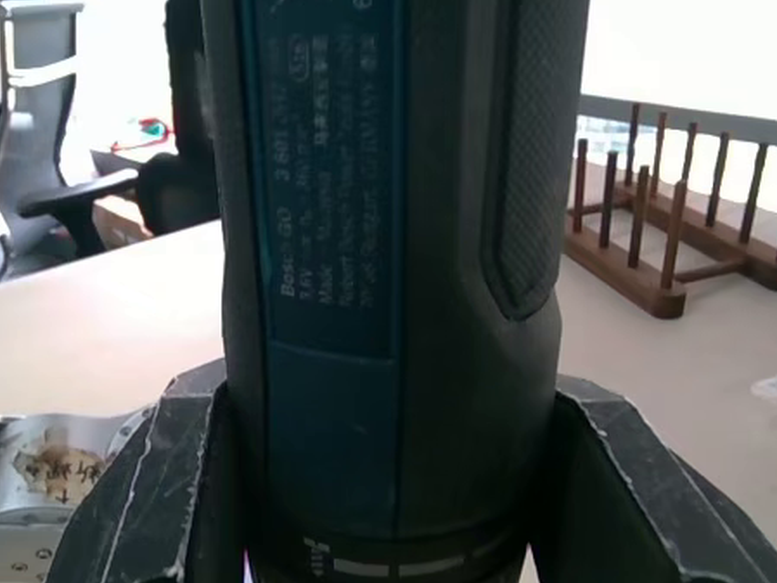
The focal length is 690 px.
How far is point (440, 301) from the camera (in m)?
0.062
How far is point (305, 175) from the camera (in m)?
0.061
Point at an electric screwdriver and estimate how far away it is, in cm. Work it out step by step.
Position in the image: (376, 331)
Edge pixels: (224, 301), (554, 301)
Size in pixels = 554 - 224 = 330 px
Actual size ≈ 3.3 cm
Depth = focal length * actual size / size in pixels = 690 * 3.3 / 330 = 6.9 cm
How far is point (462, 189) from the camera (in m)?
0.059
